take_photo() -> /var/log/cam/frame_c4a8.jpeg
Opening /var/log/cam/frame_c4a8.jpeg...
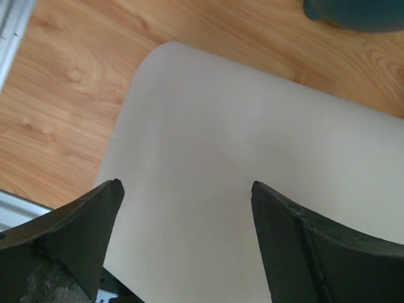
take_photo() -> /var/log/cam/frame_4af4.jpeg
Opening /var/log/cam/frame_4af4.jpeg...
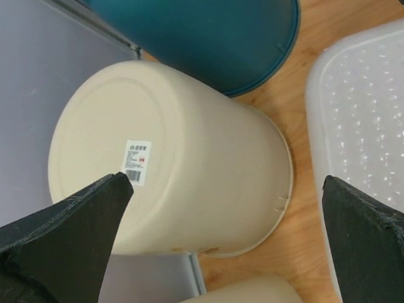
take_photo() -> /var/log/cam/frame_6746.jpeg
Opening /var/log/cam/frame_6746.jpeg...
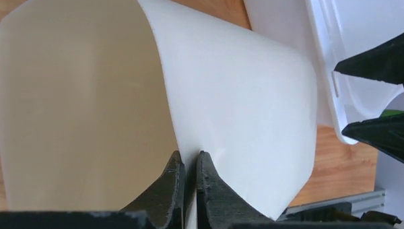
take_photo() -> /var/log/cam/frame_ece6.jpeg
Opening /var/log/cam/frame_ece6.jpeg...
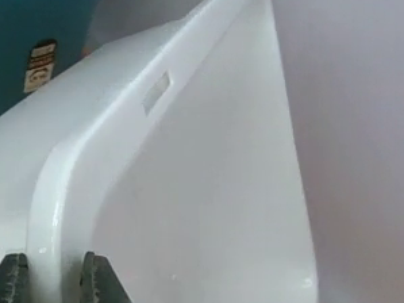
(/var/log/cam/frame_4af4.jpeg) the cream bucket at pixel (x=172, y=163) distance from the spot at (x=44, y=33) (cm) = 40.2
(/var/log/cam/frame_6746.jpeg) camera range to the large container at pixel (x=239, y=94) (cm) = 17.7
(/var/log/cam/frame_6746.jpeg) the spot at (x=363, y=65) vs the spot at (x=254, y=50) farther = spot at (x=363, y=65)
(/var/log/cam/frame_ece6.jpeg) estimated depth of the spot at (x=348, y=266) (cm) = 66.5
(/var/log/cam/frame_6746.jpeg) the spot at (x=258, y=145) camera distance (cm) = 19.6
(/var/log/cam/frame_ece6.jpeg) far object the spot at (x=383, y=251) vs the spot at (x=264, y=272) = spot at (x=383, y=251)
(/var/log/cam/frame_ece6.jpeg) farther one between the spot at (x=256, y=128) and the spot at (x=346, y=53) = spot at (x=346, y=53)
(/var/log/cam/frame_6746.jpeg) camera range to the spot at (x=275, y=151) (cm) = 21.8
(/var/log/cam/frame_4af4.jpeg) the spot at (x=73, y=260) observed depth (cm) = 10.4
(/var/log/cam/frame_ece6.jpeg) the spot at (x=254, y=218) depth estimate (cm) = 41.6
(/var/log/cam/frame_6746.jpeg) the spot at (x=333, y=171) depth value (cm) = 68.7
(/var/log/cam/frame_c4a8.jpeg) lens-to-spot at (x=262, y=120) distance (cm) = 18.7
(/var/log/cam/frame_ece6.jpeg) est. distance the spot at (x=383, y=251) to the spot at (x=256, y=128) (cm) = 29.3
